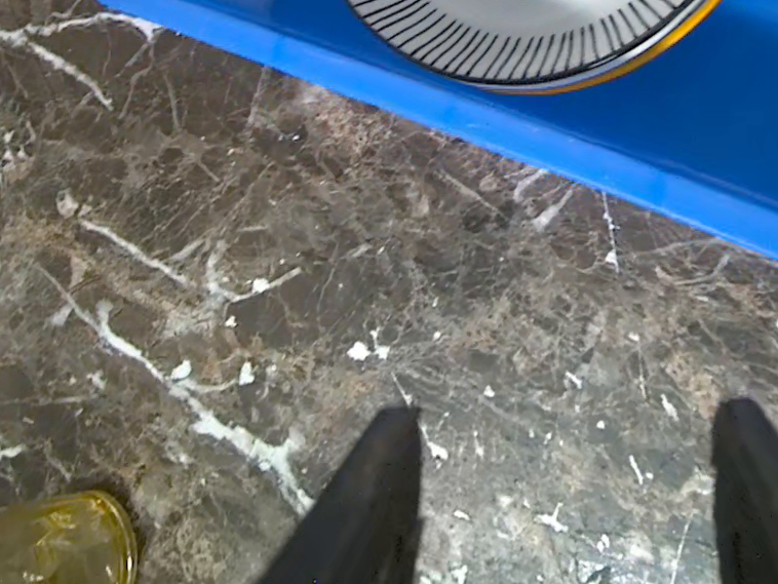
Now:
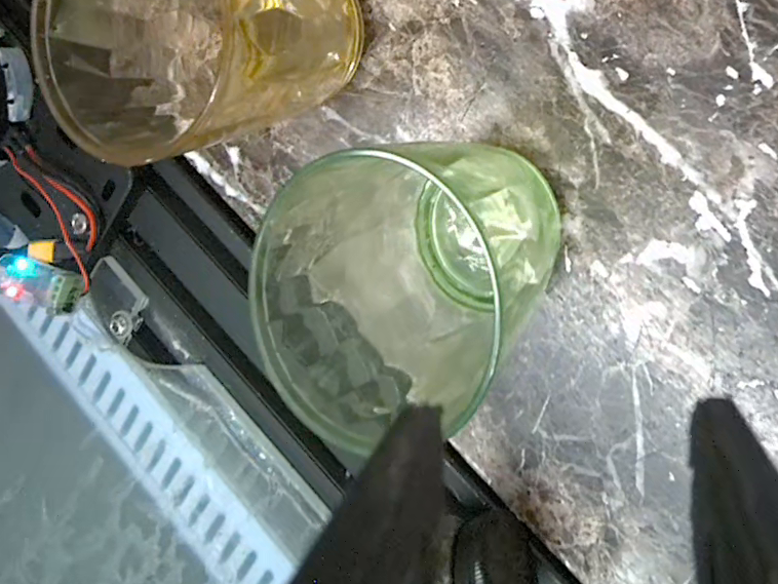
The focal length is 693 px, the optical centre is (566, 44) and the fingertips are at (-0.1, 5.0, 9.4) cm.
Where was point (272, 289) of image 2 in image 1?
out of view
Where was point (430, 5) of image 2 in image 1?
[183, 493]
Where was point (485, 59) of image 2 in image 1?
[236, 523]
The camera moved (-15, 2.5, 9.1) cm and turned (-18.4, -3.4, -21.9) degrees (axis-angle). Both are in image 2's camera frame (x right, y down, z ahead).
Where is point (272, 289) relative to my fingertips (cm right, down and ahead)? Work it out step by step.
In image 1: out of view, so can't triangulate
Estimated depth ≈ 21.5 cm
Right of the camera ≈ -9.2 cm
Down from the camera ≈ 7.1 cm
Offset = (right, down, depth) − fingertips = (-9.2, 7.1, 21.5) − (-0.1, 5.0, 9.4) = (-9.1, 2.1, 12.1) cm
Is that point where the fingertips would close? no
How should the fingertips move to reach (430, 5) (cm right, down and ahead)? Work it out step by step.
In image 1: (183, 493)
Lens distortion: small
Without the rotation = (183, 493) rotated by (18.4, 3.4, 21.9) degrees = (189, 83)
Disparity in x = 189 − 430 = -241 px
Pixels from centre = 189 − 566 = -377 px
Depth = (focal length × move right − pixels from centre × move ahead) / disparity = (693 × (-15) − (-377) × 9.1) / (-241) = (-10395 − (-3430.7)) / (-241) = -6964.3 / (-241) = 28.9 cm
Right of the camera = (x − centre x) × depth / focal length = (430 − 566) × 28.9 / 693 = -5.7 cm
Down from the camera = (y − centre y) × depth / focal length = (5 − 44) × 28.9 / 693 = -1.6 cm
Offset = (right, down, depth) − fingertips = (-5.7, -1.6, 28.9) − (-0.1, 5.0, 9.4) = (-5.6, -6.6, 19.5) cm
Is that point where the fingertips would close? no
